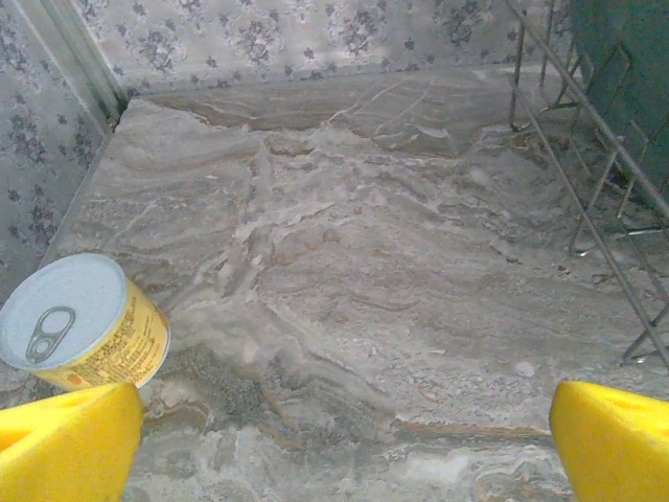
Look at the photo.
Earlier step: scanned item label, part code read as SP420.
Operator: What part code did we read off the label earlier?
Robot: SP420
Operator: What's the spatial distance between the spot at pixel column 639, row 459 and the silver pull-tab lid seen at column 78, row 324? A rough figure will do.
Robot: 26 cm
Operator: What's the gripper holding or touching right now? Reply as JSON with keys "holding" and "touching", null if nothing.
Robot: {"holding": null, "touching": null}
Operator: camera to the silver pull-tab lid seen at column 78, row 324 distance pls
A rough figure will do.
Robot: 23 cm
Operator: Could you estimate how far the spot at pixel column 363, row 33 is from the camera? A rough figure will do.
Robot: 46 cm
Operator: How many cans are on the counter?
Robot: Just one
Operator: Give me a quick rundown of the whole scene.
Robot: A grey-brown marbled surface sits against walls with a floral pattern. A yellow can with a ring-pull lid is on the left, and a metal wire rack stands on the right with something dark green behind it. Two yellow gripper fingers show at the bottom corners.
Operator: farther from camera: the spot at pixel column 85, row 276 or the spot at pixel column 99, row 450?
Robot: the spot at pixel column 85, row 276
